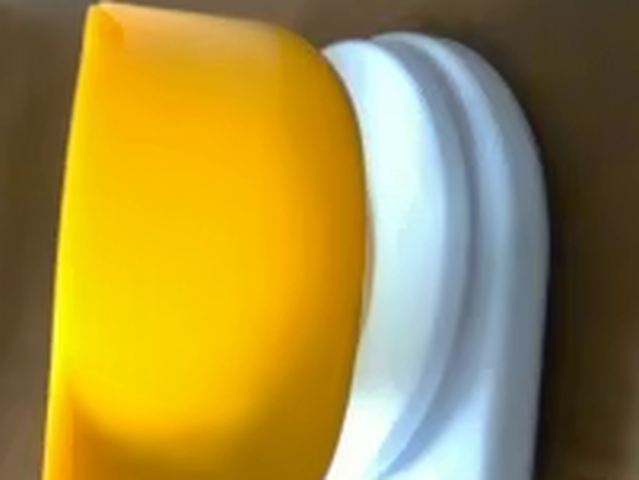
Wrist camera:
distance camera point (39,173)
a: 256 millimeters
b: 458 millimeters
c: 821 millimeters
Answer: c: 821 millimeters
What depth does the camera see point (290,14) at?
a: 138 millimeters
b: 459 millimeters
c: 252 millimeters
Answer: b: 459 millimeters
Depth to point (631,214), please.
a: 409 millimeters
b: 281 millimeters
c: 193 millimeters
Answer: b: 281 millimeters
I need to know which of point (421,408) and point (30,313) is farther from the camera.
a: point (421,408)
b: point (30,313)
Answer: b: point (30,313)
depth of point (532,11)
a: 512 millimeters
b: 324 millimeters
Answer: b: 324 millimeters
Depth to point (580,344), please.
a: 288 millimeters
b: 530 millimeters
Answer: a: 288 millimeters
dist point (290,14) to point (39,173)?
a: 207 millimeters
b: 421 millimeters
c: 856 millimeters
Answer: b: 421 millimeters
